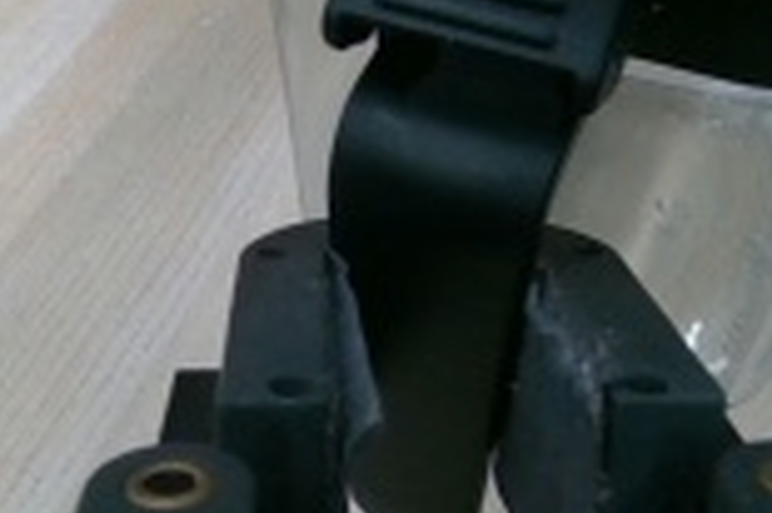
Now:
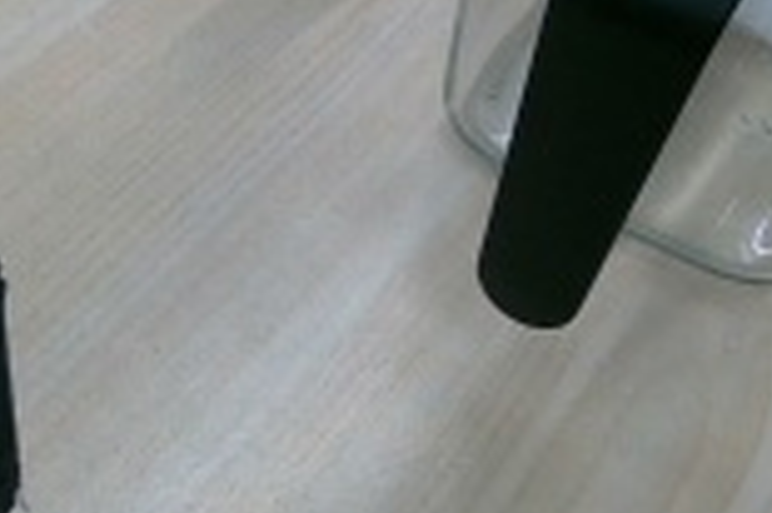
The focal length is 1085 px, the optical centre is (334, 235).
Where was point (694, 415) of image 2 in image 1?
out of view
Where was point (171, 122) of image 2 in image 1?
[6, 362]
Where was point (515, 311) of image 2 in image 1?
out of view
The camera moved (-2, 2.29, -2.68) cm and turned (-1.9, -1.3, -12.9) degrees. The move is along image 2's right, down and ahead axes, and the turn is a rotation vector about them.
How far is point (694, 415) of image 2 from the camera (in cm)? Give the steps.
In image 1: out of view, so can't triangulate
Estimated depth ≈ 16.6 cm
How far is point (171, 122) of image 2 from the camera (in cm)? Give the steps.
In image 1: (6, 362)
Lens distortion: small
Corrected for the turn = (6, 362) rotated by (1.9, 1.3, 12.9) degrees = (17, 252)
Shift in x = 17 − 171 = -154 px
Pixels from centre = 17 − 334 = -317 px
Depth = (focal length × move right − pixels from centre × move ahead) ÷ shift = (1085 × (-2) − (-317) × (-2.68)) ÷ (-154) = (-2170 − 849.56) ÷ (-154) = -3019.56 ÷ (-154) = 19.6 cm
